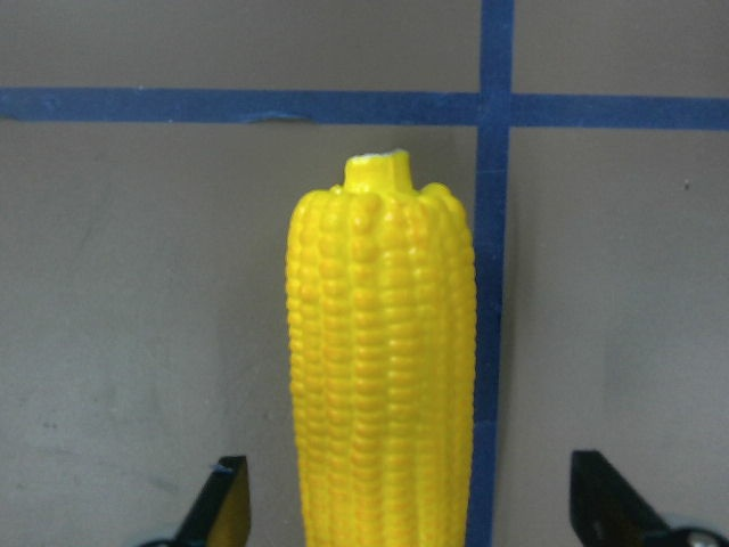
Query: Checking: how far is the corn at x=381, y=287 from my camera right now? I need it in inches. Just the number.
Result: 4.9
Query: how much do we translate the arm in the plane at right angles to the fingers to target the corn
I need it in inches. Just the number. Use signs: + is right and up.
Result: (-0.3, 2.3)
